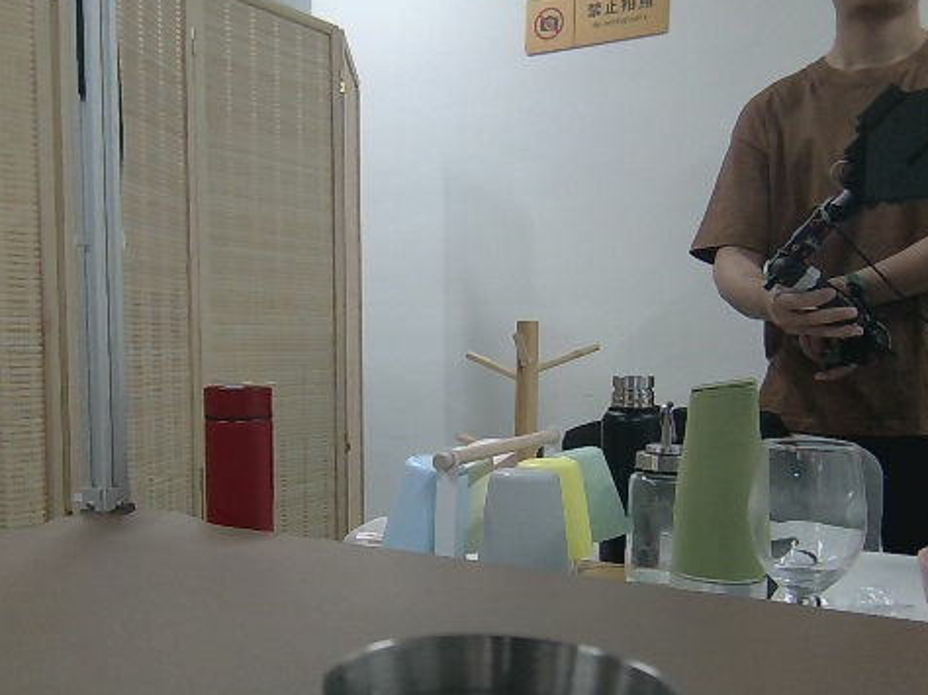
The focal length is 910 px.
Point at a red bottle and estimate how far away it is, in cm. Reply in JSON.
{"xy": [237, 421], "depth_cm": 81.5}
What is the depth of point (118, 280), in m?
0.82
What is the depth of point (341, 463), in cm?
203.5
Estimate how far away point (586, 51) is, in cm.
251.8
